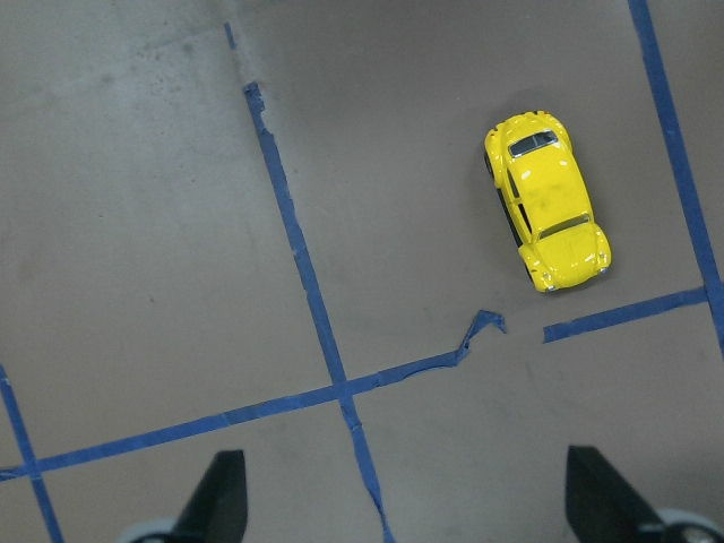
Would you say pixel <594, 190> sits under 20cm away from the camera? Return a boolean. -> False
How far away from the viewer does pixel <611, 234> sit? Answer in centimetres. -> 32.3cm
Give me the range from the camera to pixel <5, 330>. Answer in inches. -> 14.9in
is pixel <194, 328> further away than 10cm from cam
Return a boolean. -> True
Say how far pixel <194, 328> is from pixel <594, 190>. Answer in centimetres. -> 27.7cm
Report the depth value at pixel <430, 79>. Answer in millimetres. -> 326mm
